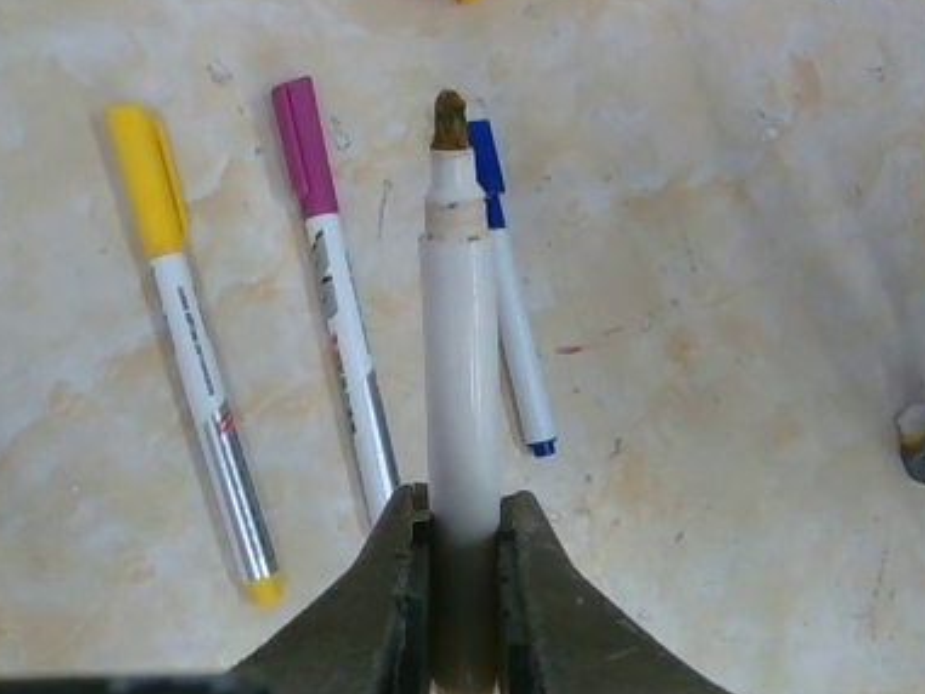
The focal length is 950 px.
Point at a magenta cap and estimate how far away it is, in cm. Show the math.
Pixel: (294, 103)
Edge pixels: (290, 81), (317, 214)
Apparent size = √((317 − 290)² + (214 − 81)²) = 136 px
Actual size ≈ 3.8 cm
Depth = focal length × actual size / apparent size = 950 × 3.8 / 136 = 26.5 cm
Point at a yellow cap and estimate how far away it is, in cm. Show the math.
Pixel: (139, 137)
Edge pixels: (129, 105), (172, 254)
Apparent size = √((172 − 129)² + (254 − 105)²) = 155 px
Actual size ≈ 4.2 cm
Depth = focal length × actual size / apparent size = 950 × 4.2 / 155 = 25.7 cm
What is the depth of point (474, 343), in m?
0.112
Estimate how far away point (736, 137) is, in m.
0.331
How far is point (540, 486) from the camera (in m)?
0.300
